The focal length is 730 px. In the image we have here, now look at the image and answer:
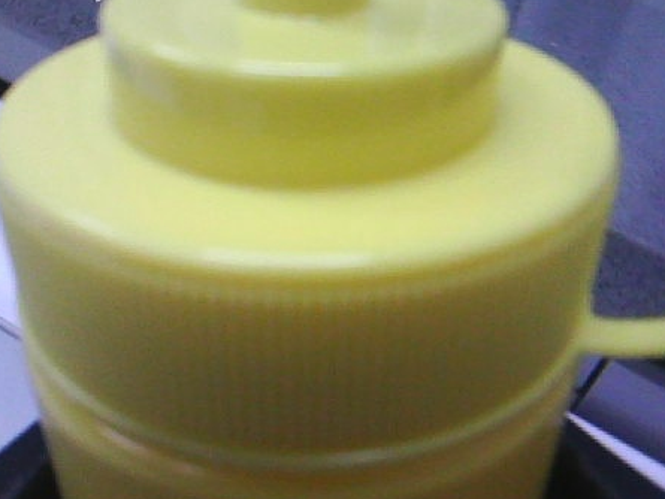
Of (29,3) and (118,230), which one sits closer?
(118,230)

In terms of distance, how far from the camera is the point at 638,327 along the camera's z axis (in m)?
0.09

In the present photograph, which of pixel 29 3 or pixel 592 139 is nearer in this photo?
pixel 592 139

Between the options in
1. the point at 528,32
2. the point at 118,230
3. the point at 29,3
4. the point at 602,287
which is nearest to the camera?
the point at 118,230

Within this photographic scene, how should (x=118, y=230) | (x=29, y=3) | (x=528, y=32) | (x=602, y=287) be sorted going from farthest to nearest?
(x=528, y=32) → (x=29, y=3) → (x=602, y=287) → (x=118, y=230)

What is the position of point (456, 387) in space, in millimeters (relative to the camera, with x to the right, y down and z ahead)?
(10, 12, 63)

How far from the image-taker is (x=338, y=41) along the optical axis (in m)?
0.06

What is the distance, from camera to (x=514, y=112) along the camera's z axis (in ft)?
0.24

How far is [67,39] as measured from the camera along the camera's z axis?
391 millimetres

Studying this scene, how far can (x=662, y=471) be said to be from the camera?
1.139 feet

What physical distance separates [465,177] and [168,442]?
3.4 cm

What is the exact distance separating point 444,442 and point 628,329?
31 mm

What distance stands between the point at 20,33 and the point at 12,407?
26.6 centimetres

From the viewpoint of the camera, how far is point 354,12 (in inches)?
2.63

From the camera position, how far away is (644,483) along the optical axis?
0.08 m

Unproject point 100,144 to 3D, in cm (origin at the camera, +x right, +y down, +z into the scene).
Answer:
(-2.1, -0.9, 6.5)

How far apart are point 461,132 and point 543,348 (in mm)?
21

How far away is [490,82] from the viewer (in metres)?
0.07

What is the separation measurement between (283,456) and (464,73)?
36mm

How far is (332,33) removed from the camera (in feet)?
0.21

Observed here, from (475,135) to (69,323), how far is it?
3.9cm

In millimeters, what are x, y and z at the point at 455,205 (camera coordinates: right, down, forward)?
(10, -4, 60)
